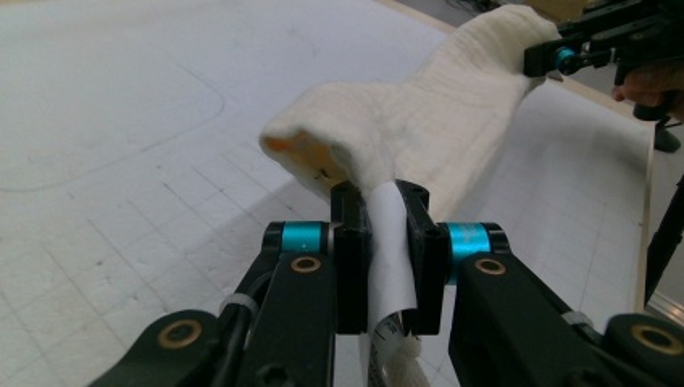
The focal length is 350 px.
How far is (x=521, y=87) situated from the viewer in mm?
260

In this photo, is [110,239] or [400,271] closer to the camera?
[400,271]

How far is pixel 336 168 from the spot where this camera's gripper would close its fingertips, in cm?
3.1

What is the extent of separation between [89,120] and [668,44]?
0.385 m

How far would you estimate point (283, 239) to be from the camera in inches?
3.29

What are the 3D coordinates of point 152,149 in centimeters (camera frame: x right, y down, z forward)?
(-11.6, -2.7, 21.2)

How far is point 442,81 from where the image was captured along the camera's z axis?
0.745ft

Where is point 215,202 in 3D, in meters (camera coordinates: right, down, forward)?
(-0.070, 0.005, 0.193)

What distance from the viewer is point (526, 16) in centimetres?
26.2

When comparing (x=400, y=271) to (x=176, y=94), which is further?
(x=176, y=94)

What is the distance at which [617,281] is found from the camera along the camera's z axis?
0.685ft

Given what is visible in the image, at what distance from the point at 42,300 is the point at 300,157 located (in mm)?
120

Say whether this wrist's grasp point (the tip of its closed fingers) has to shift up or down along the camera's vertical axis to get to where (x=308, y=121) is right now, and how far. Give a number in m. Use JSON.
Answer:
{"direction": "up", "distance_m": 0.035}

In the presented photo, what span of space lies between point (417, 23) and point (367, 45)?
0.132 meters

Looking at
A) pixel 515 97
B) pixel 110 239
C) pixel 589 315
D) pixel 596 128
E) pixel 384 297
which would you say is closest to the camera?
pixel 384 297

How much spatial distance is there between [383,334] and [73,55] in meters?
0.314

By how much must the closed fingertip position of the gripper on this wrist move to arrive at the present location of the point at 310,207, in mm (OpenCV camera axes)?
(-28, 0, 90)

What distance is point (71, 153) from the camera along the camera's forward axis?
0.197 m

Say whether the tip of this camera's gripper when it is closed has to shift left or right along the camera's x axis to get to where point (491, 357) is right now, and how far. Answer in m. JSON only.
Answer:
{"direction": "right", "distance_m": 0.017}

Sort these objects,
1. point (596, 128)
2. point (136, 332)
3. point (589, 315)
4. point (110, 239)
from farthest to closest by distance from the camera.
point (596, 128) → point (589, 315) → point (110, 239) → point (136, 332)

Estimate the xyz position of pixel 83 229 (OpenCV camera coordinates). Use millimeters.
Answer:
(-124, 17, 167)

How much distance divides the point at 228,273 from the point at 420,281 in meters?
0.112

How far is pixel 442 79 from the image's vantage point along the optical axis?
0.229 meters

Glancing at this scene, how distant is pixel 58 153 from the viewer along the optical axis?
0.642 feet

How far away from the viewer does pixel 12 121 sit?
0.206 metres

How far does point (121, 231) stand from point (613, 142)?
40.9cm

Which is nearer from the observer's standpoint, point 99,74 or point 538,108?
point 99,74
